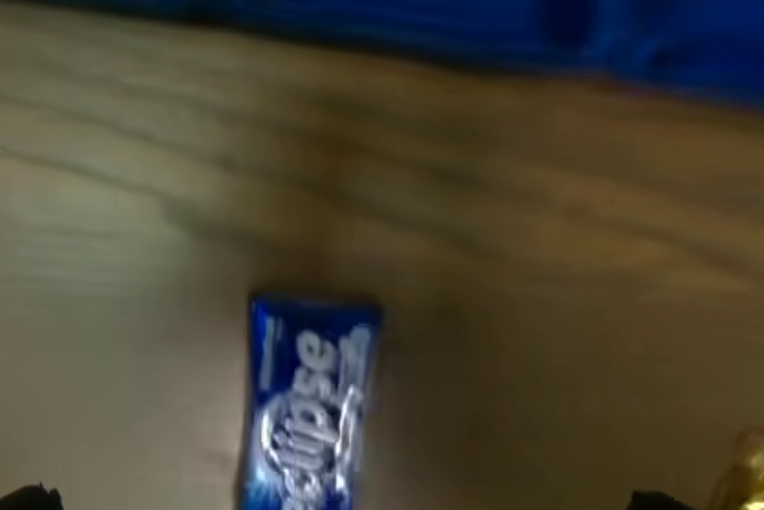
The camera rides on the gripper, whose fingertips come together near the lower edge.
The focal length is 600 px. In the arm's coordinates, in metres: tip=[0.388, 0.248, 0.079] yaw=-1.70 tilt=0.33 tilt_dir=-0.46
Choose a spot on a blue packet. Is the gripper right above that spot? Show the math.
Blue packet: pixel (307, 423)
Where the gripper would land: (325, 372)
Error right in the picture ≈ -0.005 m
Error up in the picture ≈ -0.015 m
Picture right, in the arm's axes = (cos(yaw), sin(yaw)) = (cos(-1.70), sin(-1.70)) = (-0.129, -0.992)
Picture up, in the arm's axes = (-sin(yaw), cos(yaw)) = (0.992, -0.129)
Move = error right × picture right + error up × picture up = -0.005 × (-0.129, -0.992) + (-0.015) × (0.992, -0.129) = (-0.014, 0.007) m
New position = tip + move = (0.388, 0.248) + (-0.014, 0.007) = (0.374, 0.255) m
Length of the move = √((-0.014)² + 0.007²) = 0.016 m
Lined up (within 0.02 m)? 0.016 < 0.02, so yes
